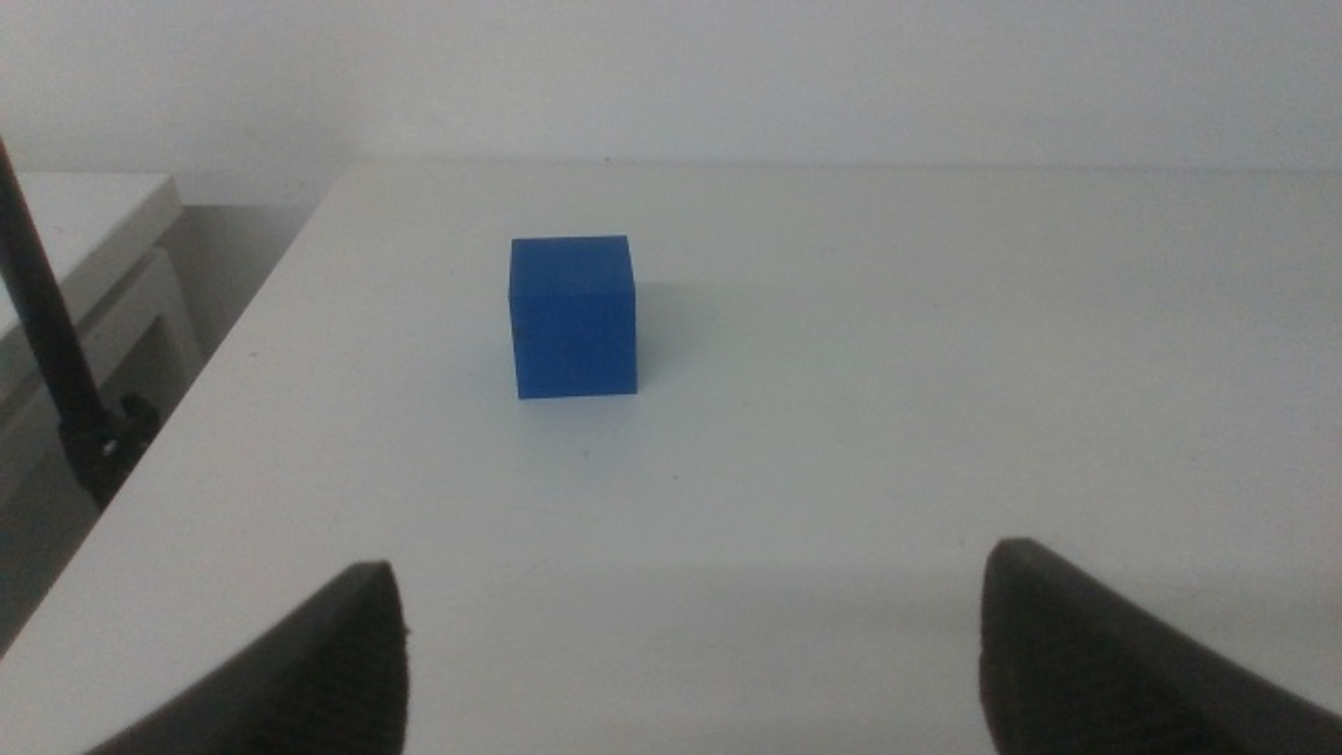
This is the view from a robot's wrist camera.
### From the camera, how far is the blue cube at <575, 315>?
approx. 37.9 cm

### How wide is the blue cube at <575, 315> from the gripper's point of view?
approx. 4.9 cm

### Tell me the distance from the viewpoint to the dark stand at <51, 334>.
approx. 43.2 cm

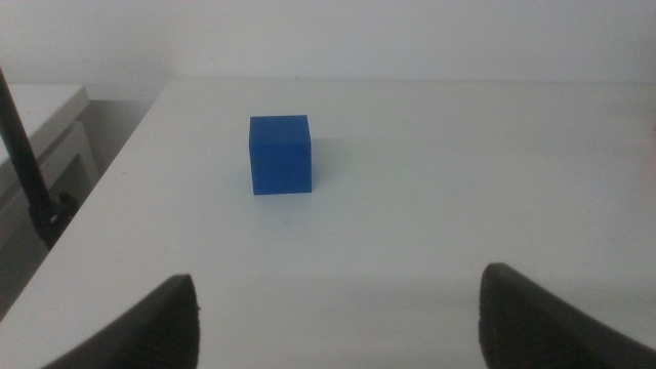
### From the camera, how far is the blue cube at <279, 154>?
approx. 37.8 cm

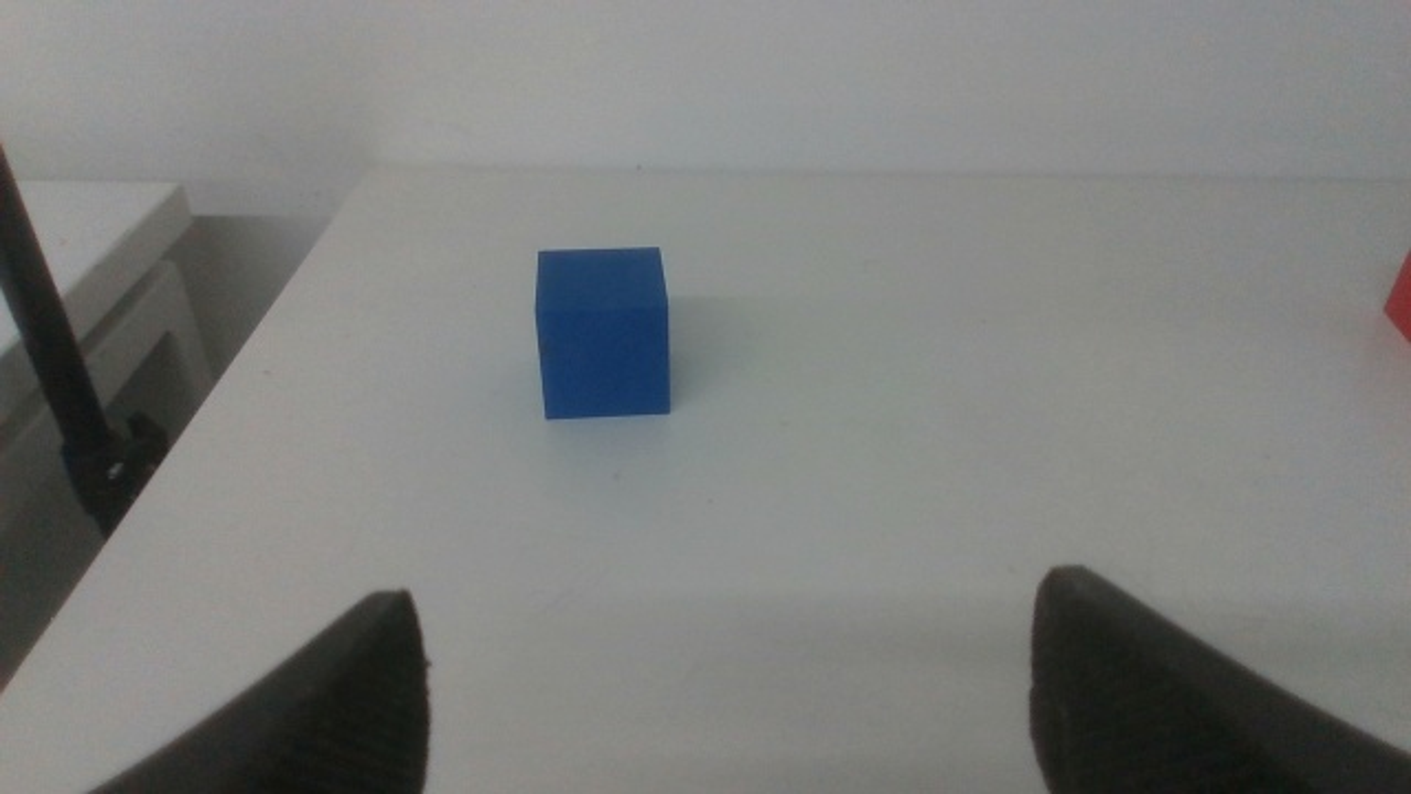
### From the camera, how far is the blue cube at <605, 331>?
approx. 37.9 cm

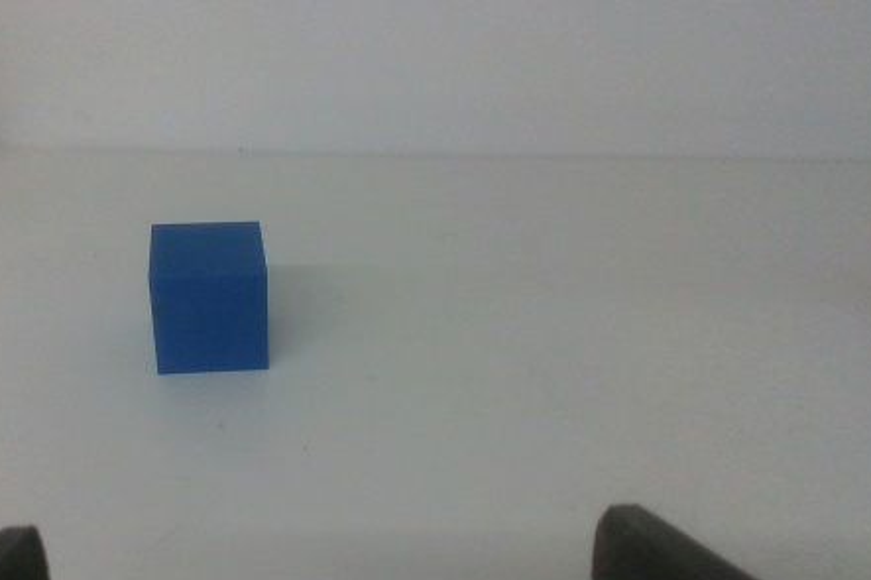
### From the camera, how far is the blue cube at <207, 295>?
approx. 37.8 cm

